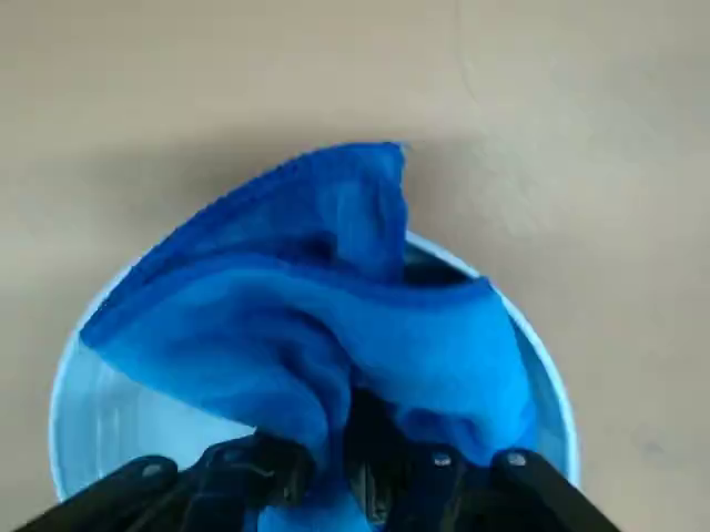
What's the depth of the point at 554,45 in this frame? -> 14.8 centimeters, roughly.
What's the z-distance of the point at 675,509 from the camera? -> I'd say 18.3 centimeters.
Give the 3D distance separating the point at 554,45 and the point at 284,43. -> Roughly 9.5 centimeters.
Out of the point at 586,87 and the point at 148,284, which is closer in? -> The point at 148,284 is nearer the lens.
